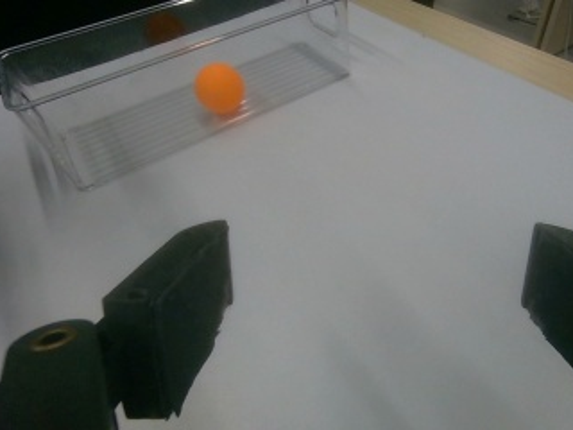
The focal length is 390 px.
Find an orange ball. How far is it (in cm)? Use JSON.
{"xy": [219, 83], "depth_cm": 30.1}
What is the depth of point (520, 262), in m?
0.224
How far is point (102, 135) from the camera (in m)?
0.273
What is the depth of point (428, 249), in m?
0.234
